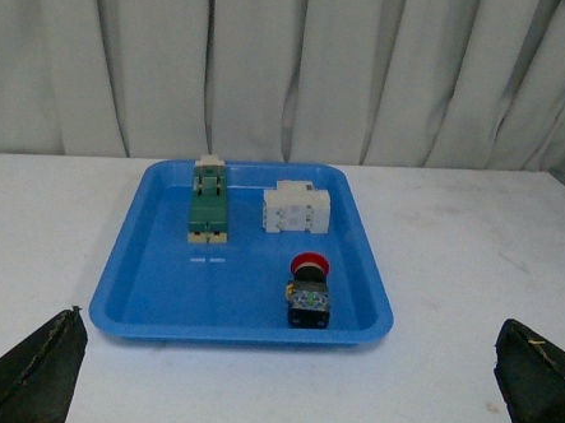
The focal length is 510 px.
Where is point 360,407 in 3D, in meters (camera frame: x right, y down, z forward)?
(0.060, 0.154, 0.406)

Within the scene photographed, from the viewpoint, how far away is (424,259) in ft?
1.92

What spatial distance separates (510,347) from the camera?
0.326 ft

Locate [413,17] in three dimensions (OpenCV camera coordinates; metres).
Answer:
(0.160, -0.239, 0.638)

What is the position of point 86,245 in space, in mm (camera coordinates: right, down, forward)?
(-223, 39, 562)

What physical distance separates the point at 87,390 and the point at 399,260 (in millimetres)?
351

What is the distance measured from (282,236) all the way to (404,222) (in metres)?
0.16

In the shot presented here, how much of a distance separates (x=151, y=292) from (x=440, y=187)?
43.9 centimetres

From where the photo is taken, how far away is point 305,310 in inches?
17.57

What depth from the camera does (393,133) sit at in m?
0.73

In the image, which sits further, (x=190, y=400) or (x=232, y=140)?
(x=232, y=140)

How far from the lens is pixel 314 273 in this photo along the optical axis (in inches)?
19.04

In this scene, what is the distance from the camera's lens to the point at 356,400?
412 mm

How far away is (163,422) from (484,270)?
1.242 ft

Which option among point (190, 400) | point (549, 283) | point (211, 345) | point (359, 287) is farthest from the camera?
point (549, 283)

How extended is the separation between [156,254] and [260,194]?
0.18 m

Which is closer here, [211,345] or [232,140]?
[211,345]

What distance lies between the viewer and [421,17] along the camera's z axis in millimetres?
640

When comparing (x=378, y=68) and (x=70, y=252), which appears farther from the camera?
(x=378, y=68)

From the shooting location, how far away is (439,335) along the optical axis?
0.48 meters

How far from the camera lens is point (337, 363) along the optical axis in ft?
1.45

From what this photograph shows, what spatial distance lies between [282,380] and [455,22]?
495mm

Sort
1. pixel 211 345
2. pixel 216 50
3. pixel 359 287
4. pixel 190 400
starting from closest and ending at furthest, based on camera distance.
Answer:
pixel 190 400
pixel 211 345
pixel 359 287
pixel 216 50
